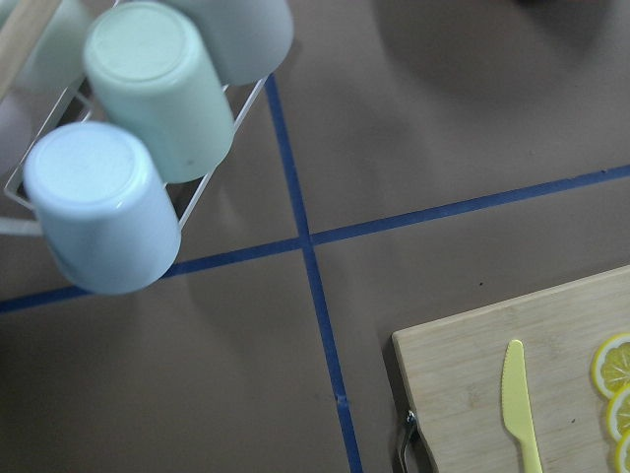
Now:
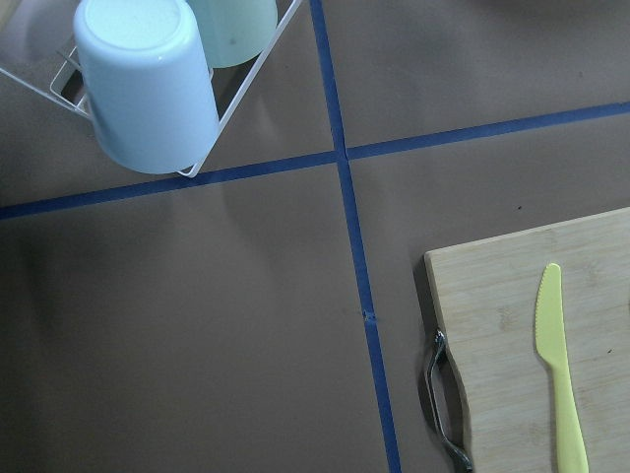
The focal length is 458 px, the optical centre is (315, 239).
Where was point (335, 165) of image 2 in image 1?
[300, 251]
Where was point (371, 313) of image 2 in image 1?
[343, 396]
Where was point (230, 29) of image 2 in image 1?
[187, 152]
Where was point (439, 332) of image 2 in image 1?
[410, 412]
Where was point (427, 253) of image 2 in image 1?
[395, 335]
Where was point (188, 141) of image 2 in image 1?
[149, 265]
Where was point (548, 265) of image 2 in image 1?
[511, 342]
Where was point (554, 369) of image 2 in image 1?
[522, 441]
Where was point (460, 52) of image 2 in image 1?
[416, 136]
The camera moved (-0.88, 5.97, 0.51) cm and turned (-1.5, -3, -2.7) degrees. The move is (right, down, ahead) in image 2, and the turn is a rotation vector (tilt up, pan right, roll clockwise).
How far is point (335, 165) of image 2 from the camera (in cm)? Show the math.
Match in image 1: (300, 251)
Lens distortion: small
With the camera's turn undone = (300, 251) rotated by (1.5, 3, 2.7) degrees = (324, 239)
Parallax in y = 239 - 165 = 74 px
Pixels from centre = 239 - 239 = 0 px
Depth = (focal length * move down - pixels from centre * move ahead) / parallax = (458 * 5.97 - 0 * 0.51) / 74 = (2734.26 - 0) / 74 = 2734.26 / 74 = 36.9 cm
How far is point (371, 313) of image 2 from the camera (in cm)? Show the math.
Match in image 1: (343, 396)
Lens distortion: small
With the camera's turn undone = (343, 396) rotated by (1.5, 3, 2.7) degrees = (360, 385)
Parallax in y = 385 - 313 = 72 px
Pixels from centre = 385 - 239 = 146 px
Depth = (focal length * move down - pixels from centre * move ahead) / parallax = (458 * 5.97 - 146 * 0.51) / 72 = (2734.26 - 74.46) / 72 = 2659.8 / 72 = 36.9 cm
